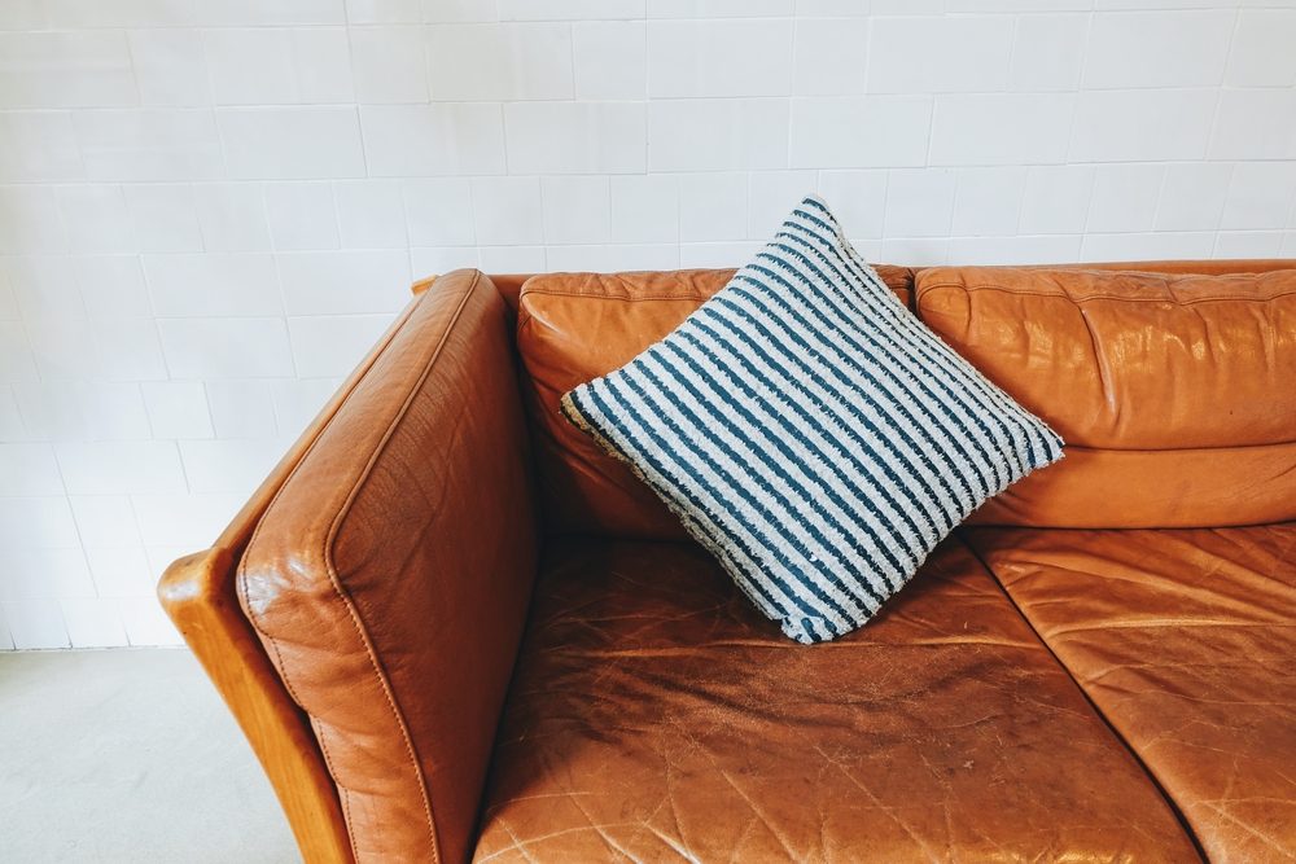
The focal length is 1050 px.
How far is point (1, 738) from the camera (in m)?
1.640
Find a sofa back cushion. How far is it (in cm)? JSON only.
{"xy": [599, 347], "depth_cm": 134.4}
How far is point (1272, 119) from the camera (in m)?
1.623
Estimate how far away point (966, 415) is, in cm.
125.5
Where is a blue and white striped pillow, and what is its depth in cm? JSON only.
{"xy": [811, 430], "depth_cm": 119.4}
